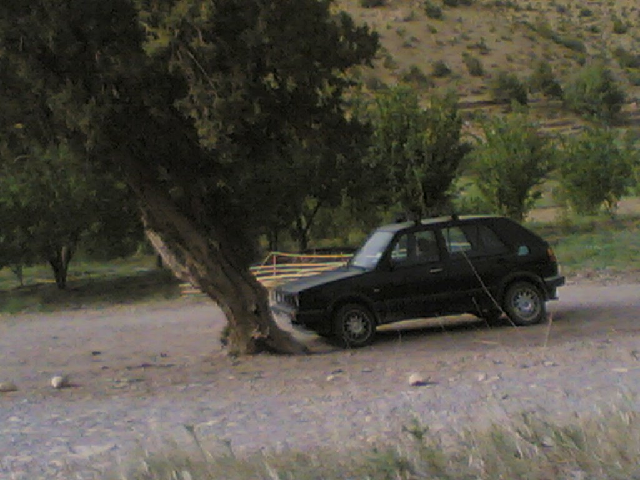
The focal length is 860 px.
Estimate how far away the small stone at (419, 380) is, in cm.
891.8
